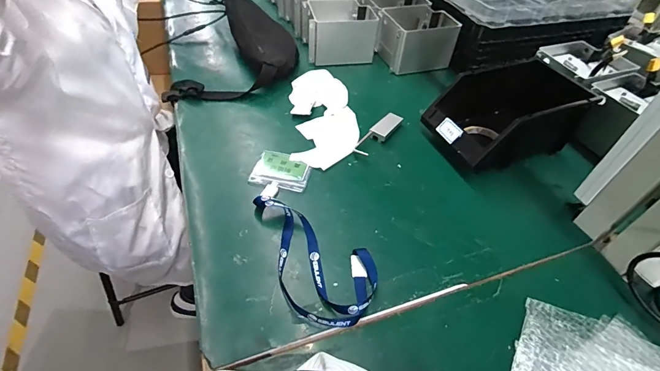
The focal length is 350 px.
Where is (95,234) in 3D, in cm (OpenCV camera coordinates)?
(-46.7, 9.7, 70.1)

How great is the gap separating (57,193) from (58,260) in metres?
0.687

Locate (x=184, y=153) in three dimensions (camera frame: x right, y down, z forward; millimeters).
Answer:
(-248, -54, 601)

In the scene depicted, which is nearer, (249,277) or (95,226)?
(249,277)

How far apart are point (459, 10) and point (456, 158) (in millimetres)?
409

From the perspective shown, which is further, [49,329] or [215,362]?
[49,329]

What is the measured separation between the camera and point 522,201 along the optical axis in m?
0.594

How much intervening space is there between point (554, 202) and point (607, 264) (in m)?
0.122

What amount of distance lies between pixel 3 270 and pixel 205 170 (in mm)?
1139

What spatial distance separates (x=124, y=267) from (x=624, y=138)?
0.920m

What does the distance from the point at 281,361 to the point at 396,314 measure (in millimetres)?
153

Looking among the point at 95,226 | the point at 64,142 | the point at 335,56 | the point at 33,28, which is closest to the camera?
the point at 33,28

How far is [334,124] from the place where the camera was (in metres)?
0.698

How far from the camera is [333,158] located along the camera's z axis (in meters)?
0.637

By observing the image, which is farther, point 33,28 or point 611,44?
point 611,44

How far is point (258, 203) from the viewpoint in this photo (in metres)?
0.528

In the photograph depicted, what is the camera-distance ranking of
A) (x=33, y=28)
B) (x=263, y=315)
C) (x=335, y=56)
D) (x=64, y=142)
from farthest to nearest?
(x=335, y=56), (x=64, y=142), (x=33, y=28), (x=263, y=315)

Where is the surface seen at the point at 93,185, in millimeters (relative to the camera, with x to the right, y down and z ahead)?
(-447, -1, 665)

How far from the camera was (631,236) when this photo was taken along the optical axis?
0.481 m

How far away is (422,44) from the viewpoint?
2.667 ft

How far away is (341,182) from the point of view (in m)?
0.604

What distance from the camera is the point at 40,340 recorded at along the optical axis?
1032 millimetres

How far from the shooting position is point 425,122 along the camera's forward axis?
67.2 centimetres
